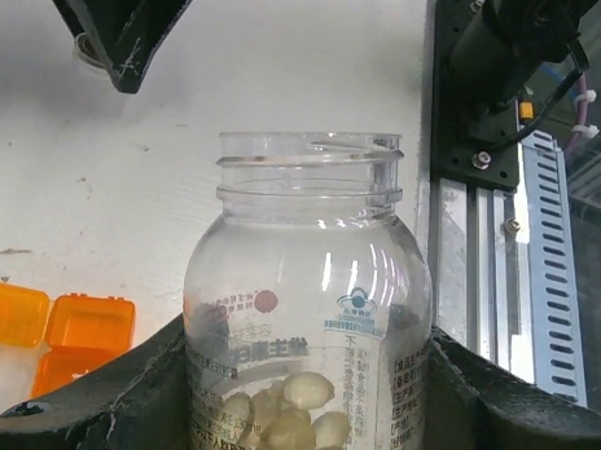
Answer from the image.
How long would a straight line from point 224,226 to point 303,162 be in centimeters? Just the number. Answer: 2.0
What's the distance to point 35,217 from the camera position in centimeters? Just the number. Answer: 28.9
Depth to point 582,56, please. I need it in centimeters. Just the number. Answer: 32.1
